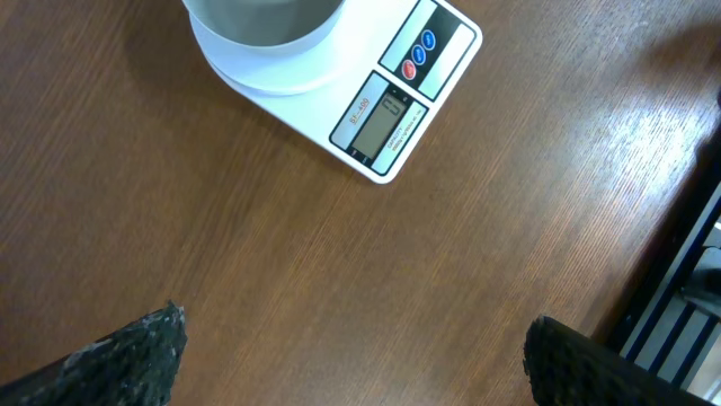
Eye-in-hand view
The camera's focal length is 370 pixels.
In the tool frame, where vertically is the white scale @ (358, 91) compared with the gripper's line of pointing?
2.4 cm up

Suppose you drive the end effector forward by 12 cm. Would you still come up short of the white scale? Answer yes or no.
yes

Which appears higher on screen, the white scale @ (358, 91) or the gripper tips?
the white scale @ (358, 91)

